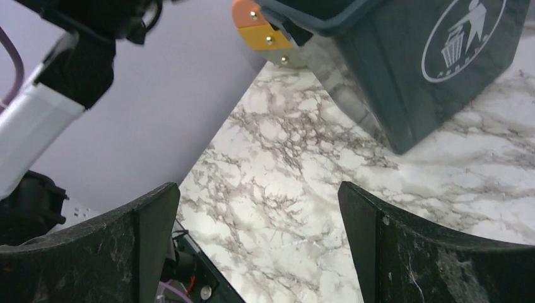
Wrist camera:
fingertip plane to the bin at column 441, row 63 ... 24.4cm
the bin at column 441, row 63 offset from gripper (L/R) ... Right by 24.3cm
